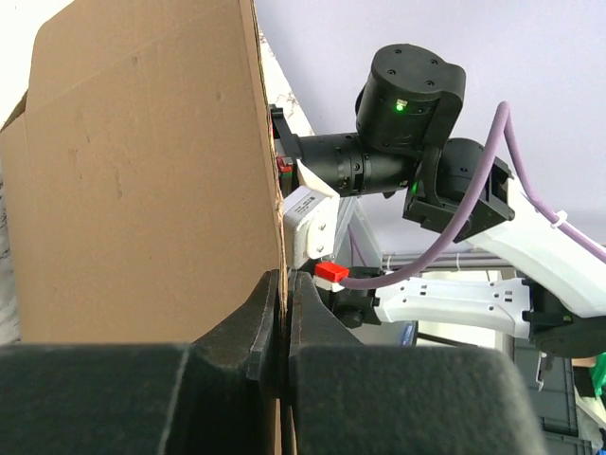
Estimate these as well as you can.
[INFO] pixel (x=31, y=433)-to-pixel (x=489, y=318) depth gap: 433 mm.
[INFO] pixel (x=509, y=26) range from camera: 517 mm.
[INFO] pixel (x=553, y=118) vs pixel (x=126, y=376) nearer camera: Pixel (x=126, y=376).
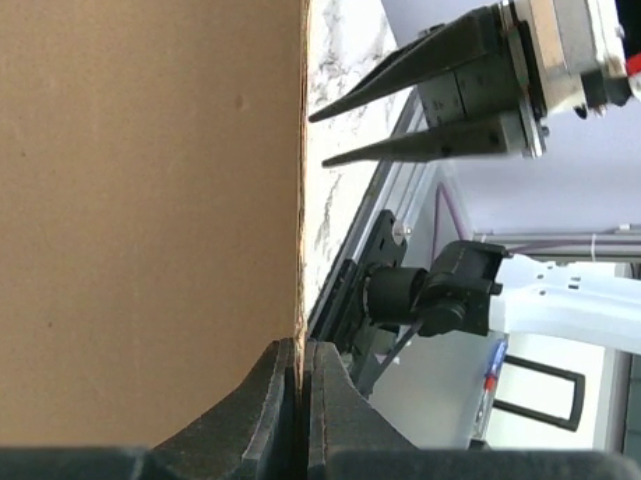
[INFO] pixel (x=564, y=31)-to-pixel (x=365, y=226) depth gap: 371 mm.
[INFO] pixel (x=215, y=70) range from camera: 165 mm.
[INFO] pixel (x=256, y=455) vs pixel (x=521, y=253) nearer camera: Pixel (x=256, y=455).
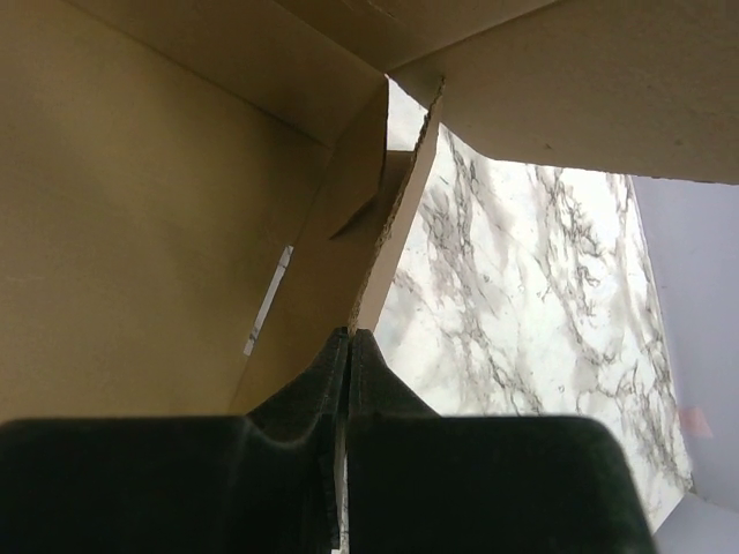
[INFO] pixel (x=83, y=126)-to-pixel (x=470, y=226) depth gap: 143 mm.
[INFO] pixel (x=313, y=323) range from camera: 204 mm.
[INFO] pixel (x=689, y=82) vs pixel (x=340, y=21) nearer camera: Pixel (x=689, y=82).
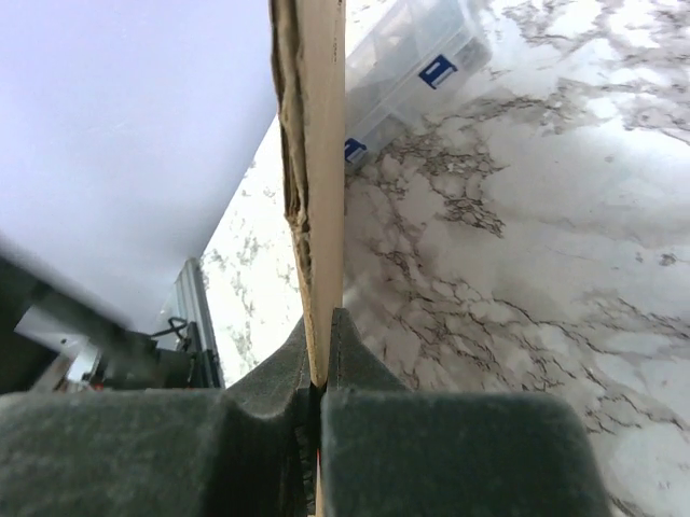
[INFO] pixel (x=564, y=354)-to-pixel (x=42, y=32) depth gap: 368 mm.
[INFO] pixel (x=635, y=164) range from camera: 248 mm.
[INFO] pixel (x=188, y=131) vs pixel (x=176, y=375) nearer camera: Pixel (x=176, y=375).
